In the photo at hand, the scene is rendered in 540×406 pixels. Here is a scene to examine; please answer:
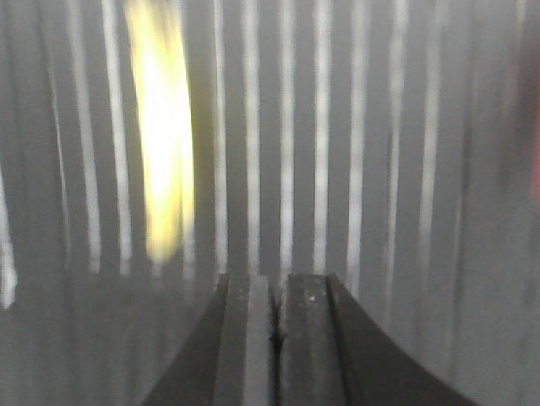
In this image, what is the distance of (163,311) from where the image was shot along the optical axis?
24.3cm

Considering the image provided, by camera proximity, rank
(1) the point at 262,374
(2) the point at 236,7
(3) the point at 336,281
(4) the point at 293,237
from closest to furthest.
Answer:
1. (1) the point at 262,374
2. (3) the point at 336,281
3. (2) the point at 236,7
4. (4) the point at 293,237

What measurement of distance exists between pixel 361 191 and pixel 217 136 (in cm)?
7.2

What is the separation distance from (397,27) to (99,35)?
0.13 meters

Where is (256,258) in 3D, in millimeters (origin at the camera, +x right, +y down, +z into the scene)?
(-7, 27, 231)

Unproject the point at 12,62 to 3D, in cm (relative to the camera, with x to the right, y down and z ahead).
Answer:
(-11.9, -6.5, 22.3)

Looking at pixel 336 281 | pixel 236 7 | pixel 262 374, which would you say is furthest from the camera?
pixel 236 7

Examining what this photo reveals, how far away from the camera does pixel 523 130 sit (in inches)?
8.76

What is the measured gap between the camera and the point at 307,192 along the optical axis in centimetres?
22.2

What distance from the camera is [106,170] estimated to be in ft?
0.75

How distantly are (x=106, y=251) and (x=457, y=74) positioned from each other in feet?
0.61

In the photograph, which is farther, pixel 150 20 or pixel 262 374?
pixel 150 20

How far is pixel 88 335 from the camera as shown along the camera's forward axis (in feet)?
0.82

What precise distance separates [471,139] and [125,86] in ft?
0.53

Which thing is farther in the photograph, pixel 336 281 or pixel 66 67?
pixel 66 67

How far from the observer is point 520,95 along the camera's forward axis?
0.709ft

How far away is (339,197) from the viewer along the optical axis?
0.22 m

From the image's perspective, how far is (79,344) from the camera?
9.93 inches

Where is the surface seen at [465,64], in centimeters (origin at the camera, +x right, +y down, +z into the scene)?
(8.8, -6.2, 21.3)

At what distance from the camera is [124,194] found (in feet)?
0.76

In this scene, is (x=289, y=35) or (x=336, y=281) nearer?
(x=336, y=281)

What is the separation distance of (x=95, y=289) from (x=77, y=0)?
0.14 m

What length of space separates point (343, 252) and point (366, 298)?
2.5 centimetres
